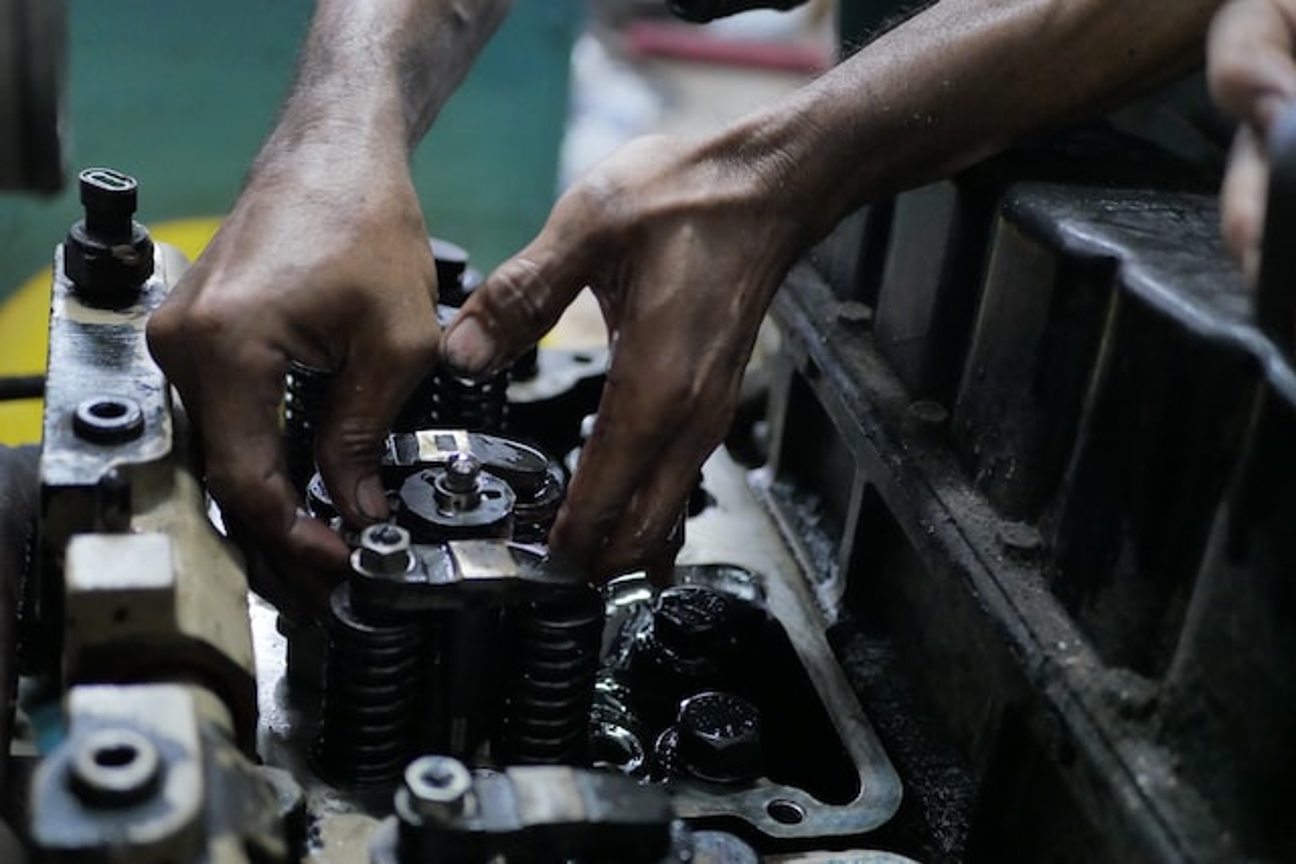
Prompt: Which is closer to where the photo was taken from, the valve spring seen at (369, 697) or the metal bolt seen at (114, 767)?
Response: The metal bolt is closer to the camera.

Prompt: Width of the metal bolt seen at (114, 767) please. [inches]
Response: Just about 1.0 in.

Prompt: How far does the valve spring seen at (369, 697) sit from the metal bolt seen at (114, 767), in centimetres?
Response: Best guess: 13.8 cm.

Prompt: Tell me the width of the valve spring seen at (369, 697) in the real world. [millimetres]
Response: 31 mm

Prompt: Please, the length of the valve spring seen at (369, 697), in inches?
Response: Somewhere around 2.7 in.

